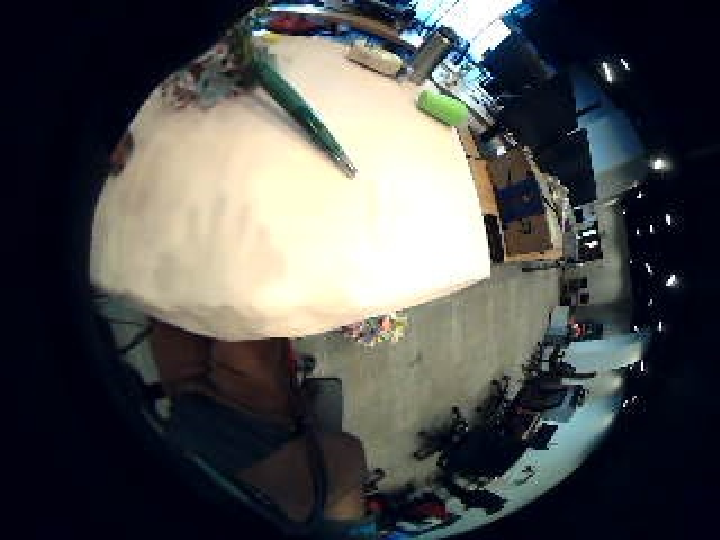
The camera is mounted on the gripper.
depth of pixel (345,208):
229 mm
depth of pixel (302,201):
205 mm
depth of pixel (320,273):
206 mm
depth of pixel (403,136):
293 mm
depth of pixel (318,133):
204 mm
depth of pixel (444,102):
294 mm
